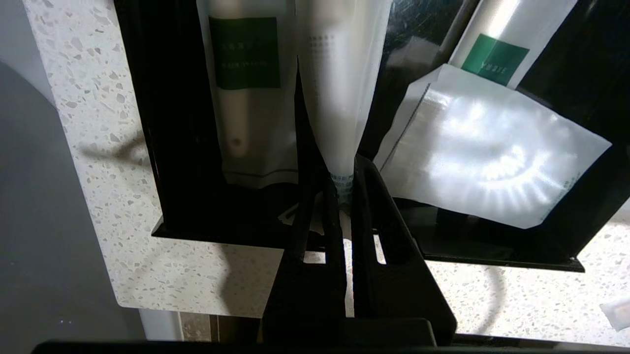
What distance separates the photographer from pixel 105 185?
0.630 feet

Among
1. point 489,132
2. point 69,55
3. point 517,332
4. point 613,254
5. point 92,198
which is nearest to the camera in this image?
point 489,132

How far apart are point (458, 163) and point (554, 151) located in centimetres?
3.8

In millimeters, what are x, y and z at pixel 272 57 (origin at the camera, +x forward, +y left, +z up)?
(133, 17, 52)

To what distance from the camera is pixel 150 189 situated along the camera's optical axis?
19.3 centimetres

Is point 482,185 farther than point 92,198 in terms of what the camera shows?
No

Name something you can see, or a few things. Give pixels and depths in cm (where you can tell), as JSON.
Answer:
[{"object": "long clear sleeve", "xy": [339, 73]}, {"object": "white square sachet", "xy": [492, 157], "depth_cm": 13.8}, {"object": "green-labelled packet", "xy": [243, 73], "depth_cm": 13.5}]

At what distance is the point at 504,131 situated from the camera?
0.132 meters

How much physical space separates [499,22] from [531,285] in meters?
0.202

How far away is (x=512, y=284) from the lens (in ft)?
0.774

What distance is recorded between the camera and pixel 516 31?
0.122 metres

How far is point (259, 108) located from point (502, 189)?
11.5 centimetres

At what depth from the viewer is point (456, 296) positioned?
244 mm

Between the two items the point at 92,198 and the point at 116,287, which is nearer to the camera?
the point at 92,198

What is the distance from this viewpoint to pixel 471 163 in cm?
14.0

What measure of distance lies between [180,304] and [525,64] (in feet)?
0.887

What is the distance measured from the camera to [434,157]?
141 mm

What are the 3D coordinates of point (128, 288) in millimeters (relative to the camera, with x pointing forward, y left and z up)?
(242, 142, -81)
